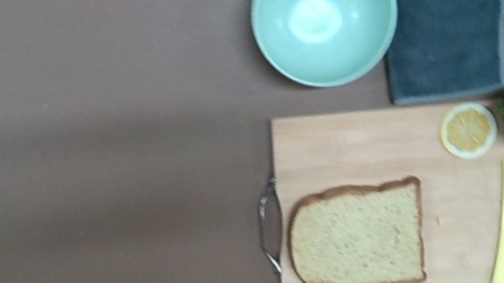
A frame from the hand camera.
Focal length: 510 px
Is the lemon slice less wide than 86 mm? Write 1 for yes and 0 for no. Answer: 1
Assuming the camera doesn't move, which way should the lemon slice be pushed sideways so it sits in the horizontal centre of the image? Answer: Left.
